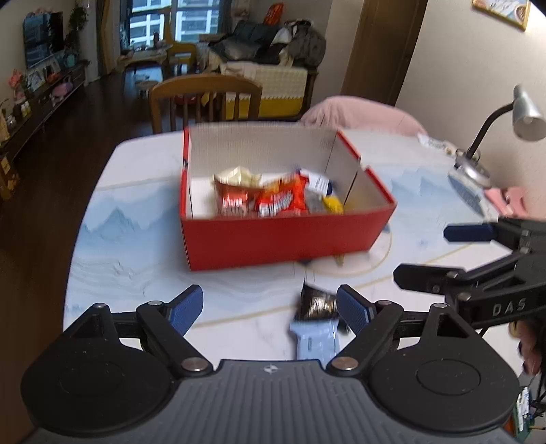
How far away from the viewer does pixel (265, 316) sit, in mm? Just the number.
305

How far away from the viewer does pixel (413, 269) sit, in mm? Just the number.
154

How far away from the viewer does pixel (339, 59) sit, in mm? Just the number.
1855

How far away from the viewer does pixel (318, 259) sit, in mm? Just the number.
375

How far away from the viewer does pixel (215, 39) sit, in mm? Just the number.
3406

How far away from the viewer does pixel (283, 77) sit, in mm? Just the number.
1772

